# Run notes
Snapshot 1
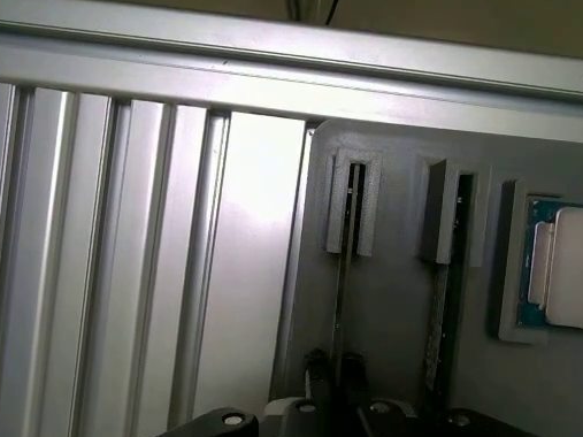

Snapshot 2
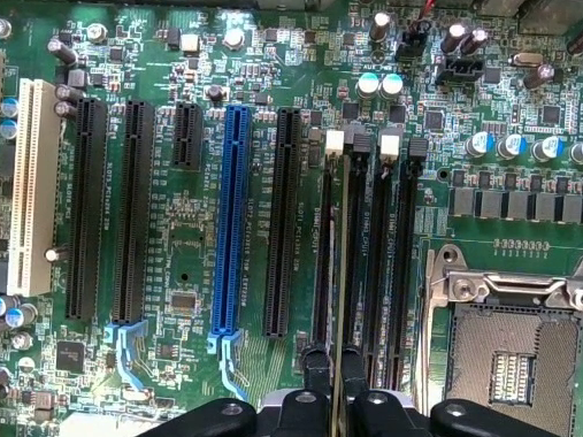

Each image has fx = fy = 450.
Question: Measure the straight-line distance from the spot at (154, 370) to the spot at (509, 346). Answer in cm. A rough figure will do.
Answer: 14 centimeters.

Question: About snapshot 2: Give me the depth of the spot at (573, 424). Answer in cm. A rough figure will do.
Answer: 17 centimeters.

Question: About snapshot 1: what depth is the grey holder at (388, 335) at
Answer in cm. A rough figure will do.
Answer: 17 centimeters.

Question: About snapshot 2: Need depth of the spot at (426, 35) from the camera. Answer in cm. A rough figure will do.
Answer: 17 centimeters.

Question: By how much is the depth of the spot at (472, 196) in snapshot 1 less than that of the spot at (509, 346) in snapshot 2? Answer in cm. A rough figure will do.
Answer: 3 centimeters.

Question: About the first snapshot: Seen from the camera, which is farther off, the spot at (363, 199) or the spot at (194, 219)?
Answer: The spot at (194, 219).

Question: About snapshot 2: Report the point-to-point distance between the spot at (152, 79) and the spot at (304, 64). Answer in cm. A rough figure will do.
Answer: 6 centimeters.

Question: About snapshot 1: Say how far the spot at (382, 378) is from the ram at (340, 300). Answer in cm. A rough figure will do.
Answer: 3 centimeters.

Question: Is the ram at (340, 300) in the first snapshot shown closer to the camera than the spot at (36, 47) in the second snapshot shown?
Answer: Yes.

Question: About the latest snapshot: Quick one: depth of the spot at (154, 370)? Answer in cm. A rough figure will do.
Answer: 19 centimeters.

